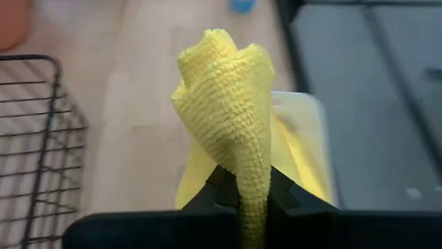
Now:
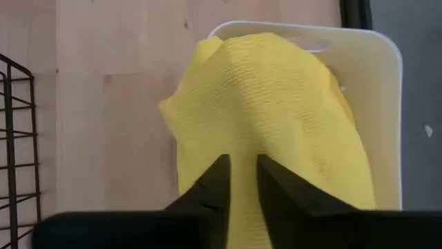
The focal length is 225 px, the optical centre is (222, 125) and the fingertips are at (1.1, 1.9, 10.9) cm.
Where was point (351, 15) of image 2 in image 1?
[299, 84]
